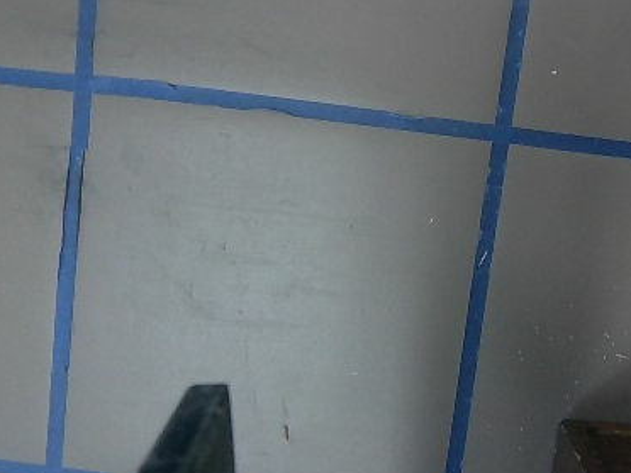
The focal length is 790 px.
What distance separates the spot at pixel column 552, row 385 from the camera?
I'd say 46.1 cm.
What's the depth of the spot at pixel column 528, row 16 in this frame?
Its depth is about 42.7 cm.
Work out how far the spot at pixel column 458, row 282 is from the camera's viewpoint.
I'd estimate 45.7 cm.
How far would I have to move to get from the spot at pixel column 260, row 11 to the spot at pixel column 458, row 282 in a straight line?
My estimate is 19.1 cm.
